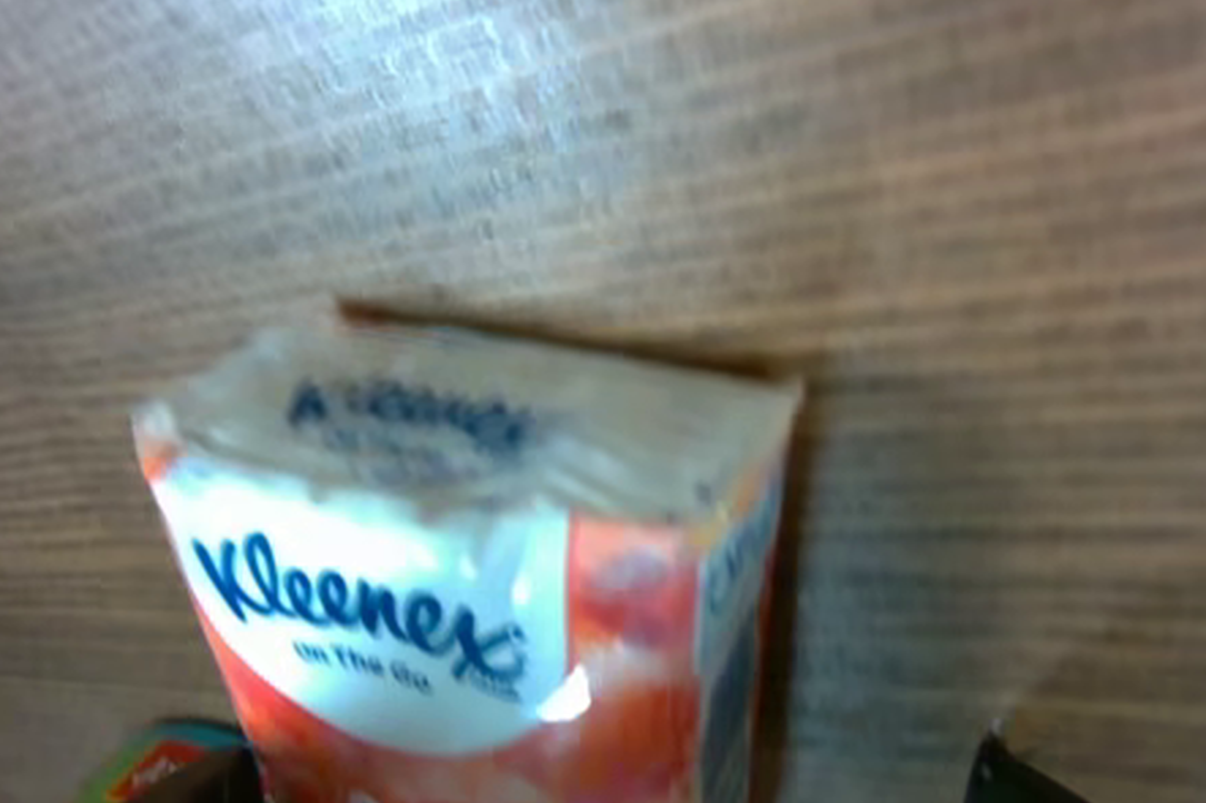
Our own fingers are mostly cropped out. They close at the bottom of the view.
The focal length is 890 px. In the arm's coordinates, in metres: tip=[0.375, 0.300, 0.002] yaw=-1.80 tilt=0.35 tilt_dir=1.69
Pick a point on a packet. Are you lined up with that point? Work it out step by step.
Packet: pixel (469, 507)
Where the gripper would land: (612, 790)
Error right in the picture ~ -0.007 m
Error up in the picture ~ 0.044 m
Picture right, in the arm's axes = (cos(yaw), sin(yaw)) = (cos(-1.80), sin(-1.80)) = (-0.227, -0.974)
Picture up, in the arm's axes = (-sin(yaw), cos(yaw)) = (0.974, -0.227)
Move = error right * picture right + error up * picture up = -0.007 * (-0.227, -0.974) + 0.044 * (0.974, -0.227) = (0.044, -0.003) m
Goal = tip + move = (0.375, 0.300) + (0.044, -0.003) = (0.419, 0.297) m
Length of the move = sqrt(0.044**2 + (-0.003)**2) = 0.044 m
Lined up (within 0.02 m)? 0.044 >= 0.02, so no
